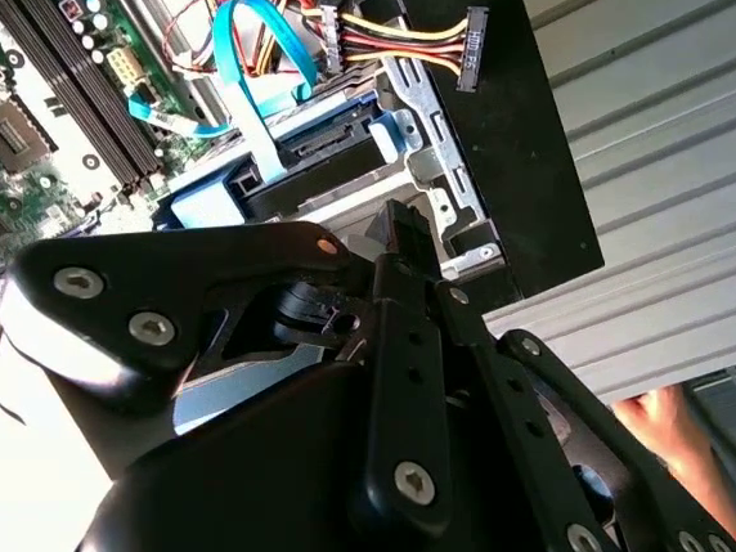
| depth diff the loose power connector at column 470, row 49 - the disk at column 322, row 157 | -2.1 inches. |
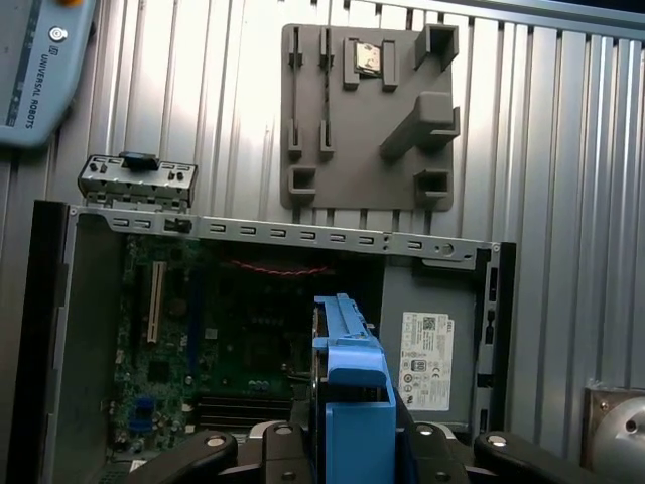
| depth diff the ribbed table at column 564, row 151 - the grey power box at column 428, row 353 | 7.5 inches. |
